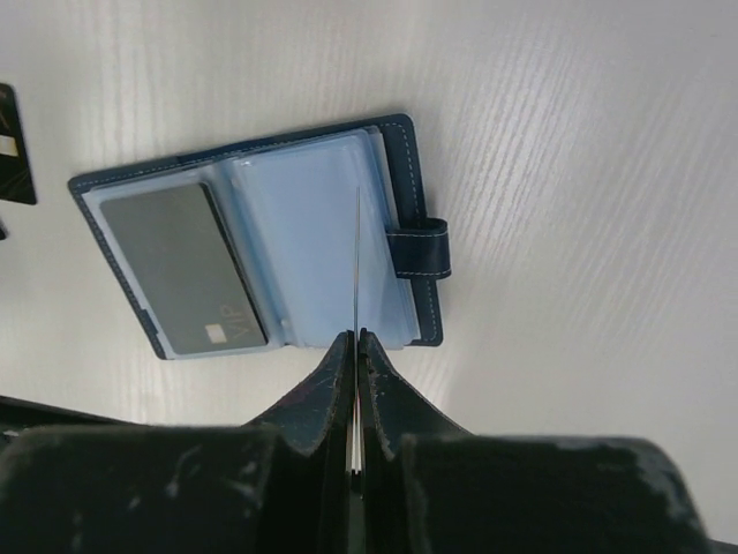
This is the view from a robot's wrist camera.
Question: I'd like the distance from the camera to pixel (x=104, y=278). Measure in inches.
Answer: 9.0 in

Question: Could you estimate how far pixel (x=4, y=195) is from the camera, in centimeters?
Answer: 21.1 cm

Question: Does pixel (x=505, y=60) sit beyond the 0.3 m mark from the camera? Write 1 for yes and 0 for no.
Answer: 0

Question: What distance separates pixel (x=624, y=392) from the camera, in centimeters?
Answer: 23.6 cm

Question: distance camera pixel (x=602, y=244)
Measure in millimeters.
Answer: 198 mm

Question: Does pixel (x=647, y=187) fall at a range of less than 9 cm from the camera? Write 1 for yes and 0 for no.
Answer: 0

